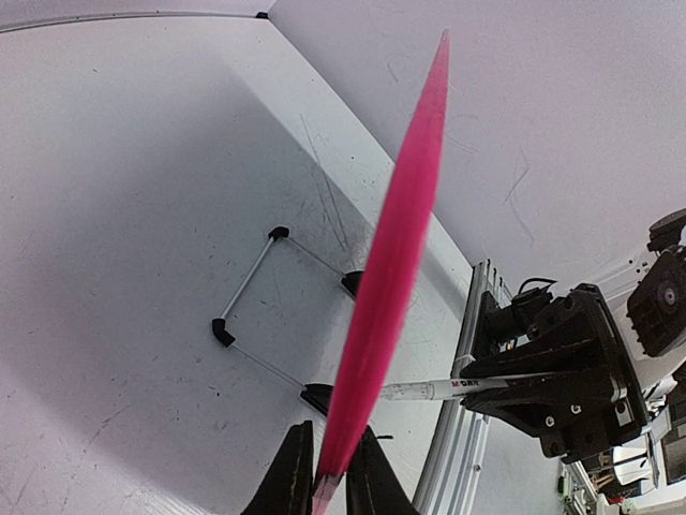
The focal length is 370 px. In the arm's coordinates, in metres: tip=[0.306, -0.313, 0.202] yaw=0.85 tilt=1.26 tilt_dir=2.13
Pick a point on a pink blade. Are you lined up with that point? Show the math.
Pink blade: pixel (389, 278)
Spot straight below the gripper: (152, 460)
Gap right in the picture ≈ -0.042 m (measured parallel to the ground, though from here the point appears right of the landing spot)
Gap up in the picture ≈ 0.003 m
Picture right, in the arm's axes = (cos(yaw), sin(yaw)) = (cos(0.85), sin(0.85)) = (0.660, 0.751)
Picture up, in the arm's axes = (-sin(yaw), cos(yaw)) = (-0.751, 0.660)
Move = gap right × picture right + gap up × picture up = -0.042 × (0.660, 0.751) + 0.003 × (-0.751, 0.660) = (-0.030, -0.030) m
New position = tip + move = (0.306, -0.313) + (-0.030, -0.030) = (0.276, -0.343) m
Distance to move = √((-0.030)² + (-0.030)²) = 0.042 m
Lined up (within 0.02 m)? 0.042 ≥ 0.02, so no
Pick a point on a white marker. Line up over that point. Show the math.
White marker: pixel (444, 388)
Spot straight below the gripper: (152, 460)
Gap right in the picture ≈ 0.076 m
Gap up in the picture ≈ 0.032 m
Picture right, in the arm's axes = (cos(yaw), sin(yaw)) = (cos(0.85), sin(0.85)) = (0.660, 0.751)
Picture up, in the arm's axes = (-sin(yaw), cos(yaw)) = (-0.751, 0.660)
Move = gap right × picture right + gap up × picture up = 0.076 × (0.660, 0.751) + 0.032 × (-0.751, 0.660) = (0.026, 0.078) m
New position = tip + move = (0.306, -0.313) + (0.026, 0.078) = (0.332, -0.235) m
Distance to move = √(0.026² + 0.078²) = 0.082 m
Lined up before moving (within 0.02 m)? 0.082 ≥ 0.02, so no
